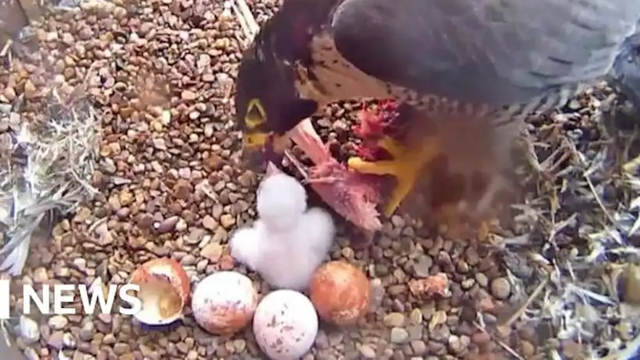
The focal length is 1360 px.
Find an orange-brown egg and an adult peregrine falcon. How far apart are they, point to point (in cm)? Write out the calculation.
Orange-brown egg: at (339, 293), depth ≈ 95.6 cm
Adult peregrine falcon: at (455, 21), depth ≈ 92.2 cm
Difference in the image plane ≈ 20.5 cm
Depth difference = 95.6 − 92.2 = 3.4 cm
Straight-line distance = √(difference in the image plane² + depth difference²) = √(20.5² + 3.4²) = 20.8 cm
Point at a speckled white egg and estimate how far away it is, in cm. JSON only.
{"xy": [224, 302], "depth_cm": 95.1}
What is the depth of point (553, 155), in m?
1.08
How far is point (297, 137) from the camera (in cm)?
106.5
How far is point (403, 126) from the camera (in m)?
1.08
